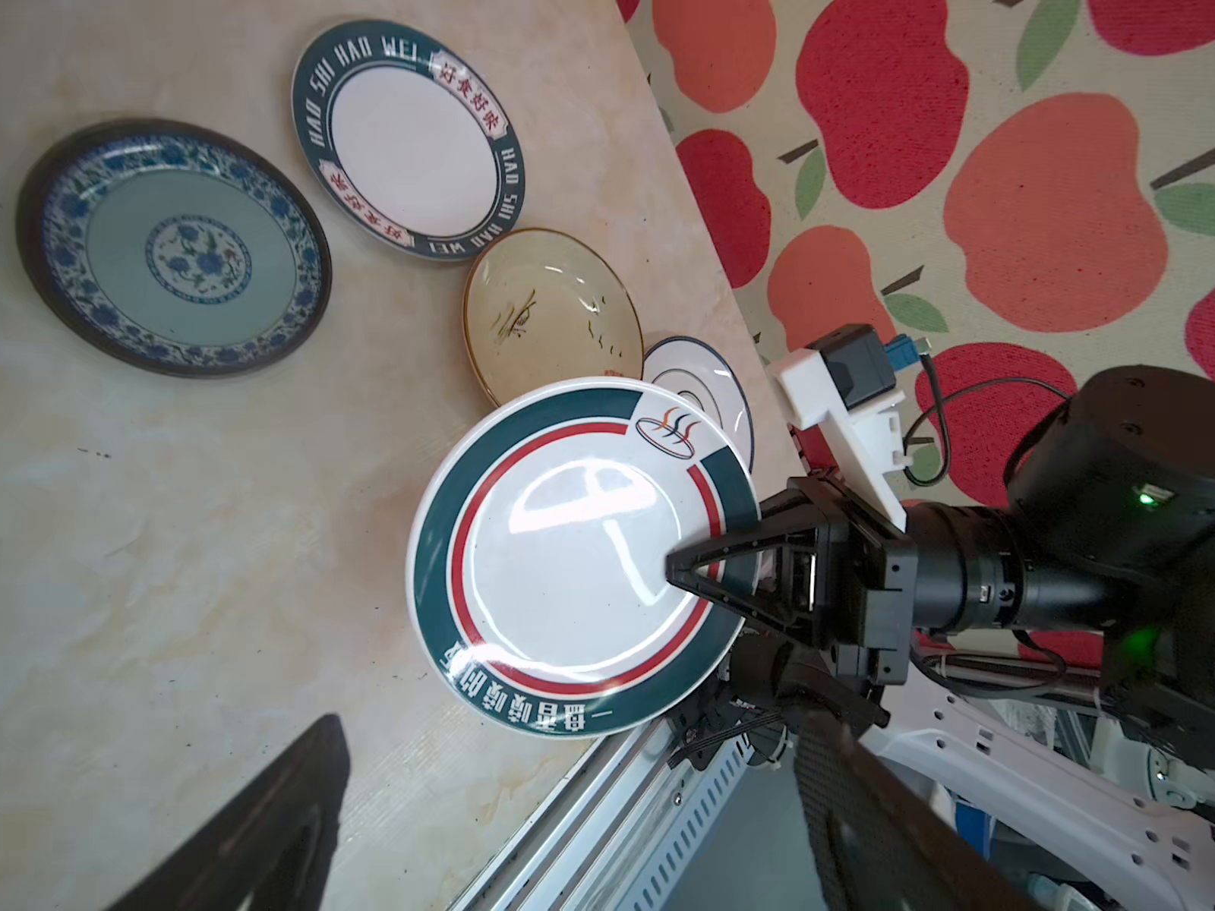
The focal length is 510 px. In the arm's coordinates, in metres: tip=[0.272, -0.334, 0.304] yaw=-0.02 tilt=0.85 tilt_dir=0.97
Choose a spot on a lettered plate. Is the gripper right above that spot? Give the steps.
Lettered plate: at (598, 472)
Going straight down, the gripper lands at: (332, 615)
Offset right in the image ~ 0.091 m
Offset up in the image ~ 0.072 m
Image right, in the arm's axes = (cos(yaw), sin(yaw)) = (cos(-0.02), sin(-0.02)) = (1.000, -0.020)
Image up, in the arm's axes = (-sin(yaw), cos(yaw)) = (0.020, 1.000)
Move = offset right * image right + offset up * image up = 0.091 * (1.000, -0.020) + 0.072 * (0.020, 1.000) = (0.092, 0.070) m
Goal = tip + move = (0.272, -0.334) + (0.092, 0.070) = (0.364, -0.264) m
Length of the move = sqrt(0.092**2 + 0.070**2) = 0.116 m
Lined up (within 0.02 m)? 0.116 >= 0.02, so no
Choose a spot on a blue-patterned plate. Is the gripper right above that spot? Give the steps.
Blue-patterned plate: at (173, 248)
Going straight down, the gripper lands at: (332, 615)
Offset right in the image ~ -0.109 m
Offset up in the image ~ 0.209 m
Image right, in the arm's axes = (cos(yaw), sin(yaw)) = (cos(-0.02), sin(-0.02)) = (1.000, -0.020)
Image up, in the arm's axes = (-sin(yaw), cos(yaw)) = (0.020, 1.000)
Move = offset right * image right + offset up * image up = -0.109 * (1.000, -0.020) + 0.209 * (0.020, 1.000) = (-0.105, 0.211) m
Goal = tip + move = (0.272, -0.334) + (-0.105, 0.211) = (0.167, -0.123) m
Length of the move = sqrt((-0.105)**2 + 0.211**2) = 0.236 m
Lined up (within 0.02 m)? 0.236 >= 0.02, so no
